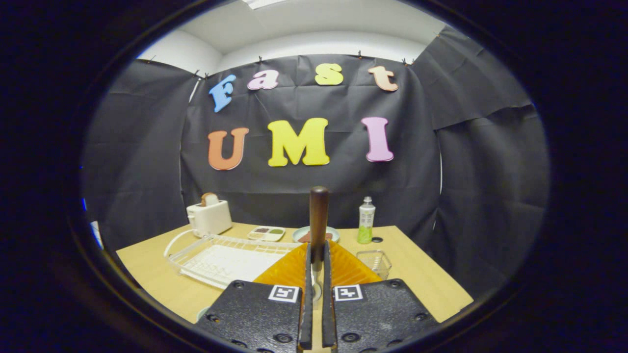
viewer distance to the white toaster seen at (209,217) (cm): 56
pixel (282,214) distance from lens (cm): 88
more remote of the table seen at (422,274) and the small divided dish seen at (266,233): small divided dish
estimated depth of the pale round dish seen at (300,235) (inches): 26
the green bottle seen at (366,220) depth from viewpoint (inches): 22
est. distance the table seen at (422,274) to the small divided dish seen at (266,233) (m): 0.66
